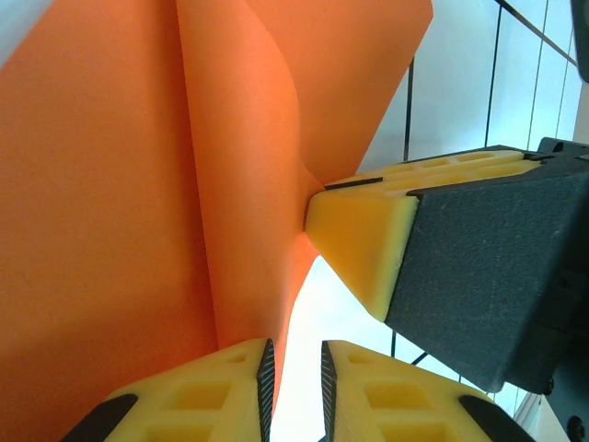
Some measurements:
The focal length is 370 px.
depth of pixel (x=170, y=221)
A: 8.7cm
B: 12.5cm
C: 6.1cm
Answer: A: 8.7cm
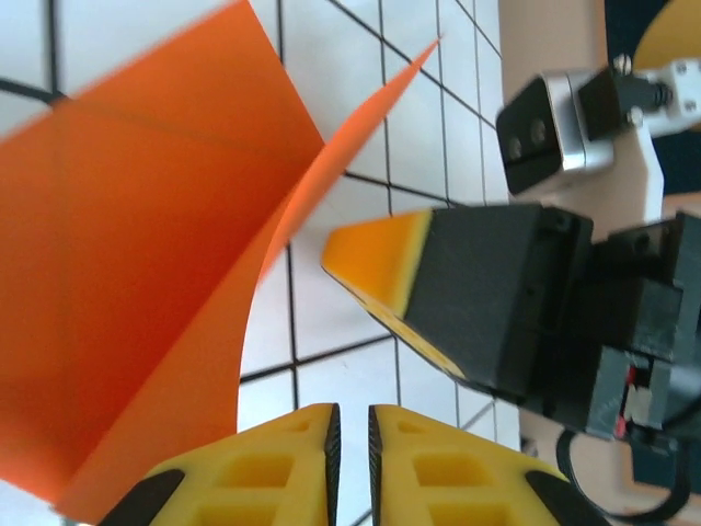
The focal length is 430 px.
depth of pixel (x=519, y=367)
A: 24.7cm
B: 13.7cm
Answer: B: 13.7cm
